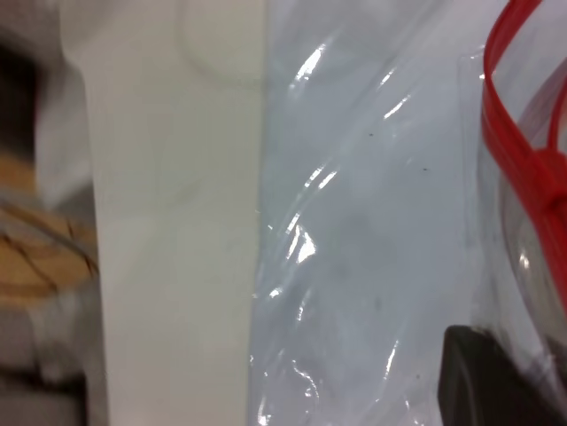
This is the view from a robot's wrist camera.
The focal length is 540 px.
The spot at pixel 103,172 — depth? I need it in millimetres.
383
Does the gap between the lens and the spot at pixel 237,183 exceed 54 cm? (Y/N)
N
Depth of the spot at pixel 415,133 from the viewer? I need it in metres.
0.242
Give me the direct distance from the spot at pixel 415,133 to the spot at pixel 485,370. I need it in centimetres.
15.5
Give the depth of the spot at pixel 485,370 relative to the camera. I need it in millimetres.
104
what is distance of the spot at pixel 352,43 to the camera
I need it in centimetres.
29.1
